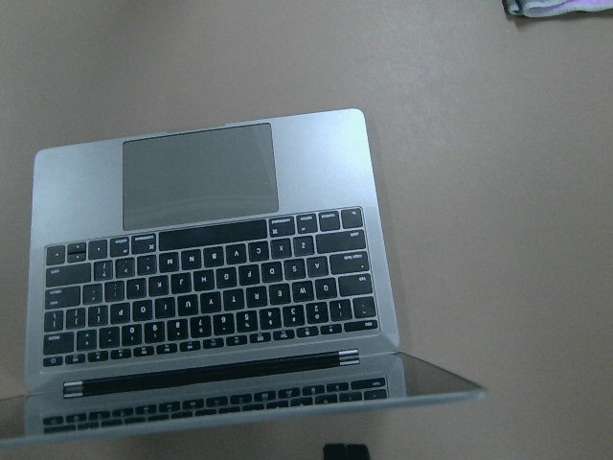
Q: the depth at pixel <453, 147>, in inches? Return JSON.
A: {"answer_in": 15.5}
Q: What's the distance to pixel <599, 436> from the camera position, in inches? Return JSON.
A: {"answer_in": 13.0}
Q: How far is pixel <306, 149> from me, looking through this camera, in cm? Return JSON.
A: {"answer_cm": 39.1}
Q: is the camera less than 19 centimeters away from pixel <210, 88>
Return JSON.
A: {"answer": false}
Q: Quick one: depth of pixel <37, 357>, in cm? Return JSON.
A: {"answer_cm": 36.2}
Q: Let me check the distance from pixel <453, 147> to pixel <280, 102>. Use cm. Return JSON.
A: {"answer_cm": 16.3}
